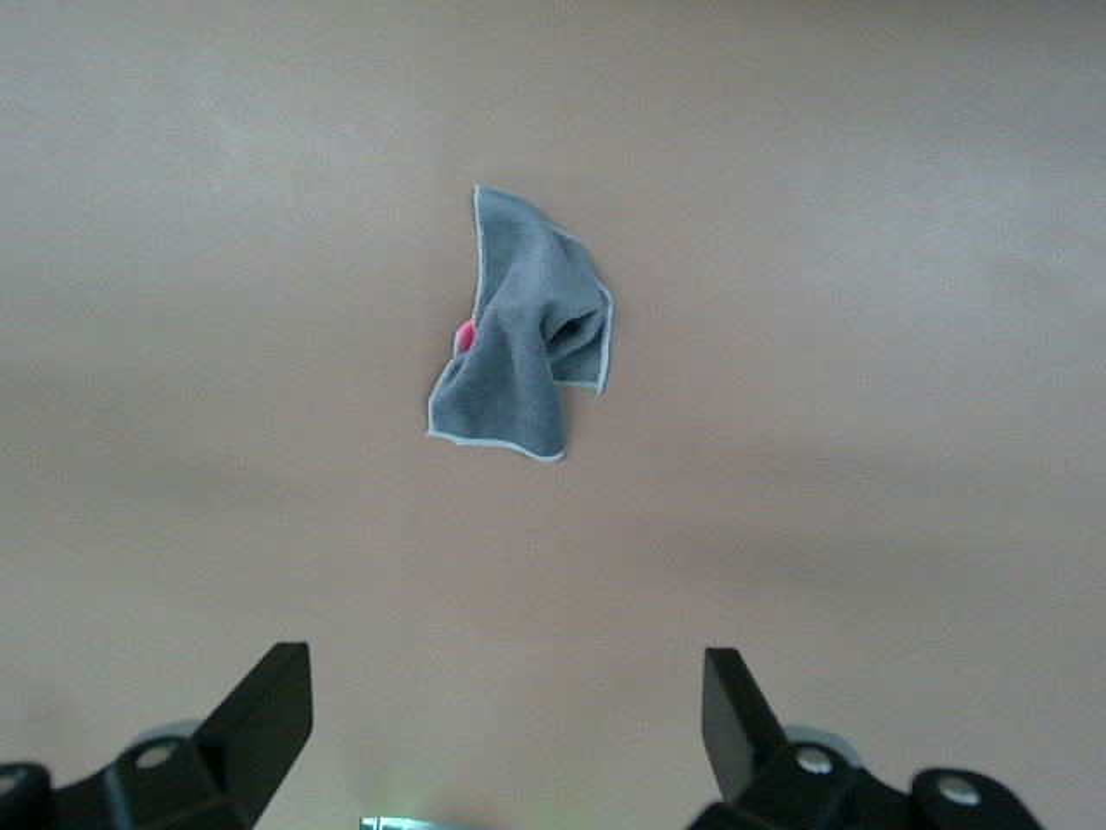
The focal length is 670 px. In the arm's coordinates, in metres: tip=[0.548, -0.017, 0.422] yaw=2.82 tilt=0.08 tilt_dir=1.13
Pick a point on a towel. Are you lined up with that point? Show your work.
Towel: at (536, 336)
Spot straight below the gripper: (543, 397)
Error right in the picture ≈ -0.004 m
Error up in the picture ≈ 0.052 m
Picture right, in the arm's axes = (cos(yaw), sin(yaw)) = (cos(2.82), sin(2.82)) = (-0.949, 0.316)
Picture up, in the arm's axes = (-sin(yaw), cos(yaw)) = (-0.316, -0.949)
Move = error right × picture right + error up × picture up = -0.004 × (-0.949, 0.316) + 0.052 × (-0.316, -0.949) = (-0.013, -0.051) m
New position = tip + move = (0.548, -0.017) + (-0.013, -0.051) = (0.535, -0.068) m
Distance to move = √((-0.013)² + (-0.051)²) = 0.053 m
Lined up (within 0.02 m)? 0.053 ≥ 0.02, so no
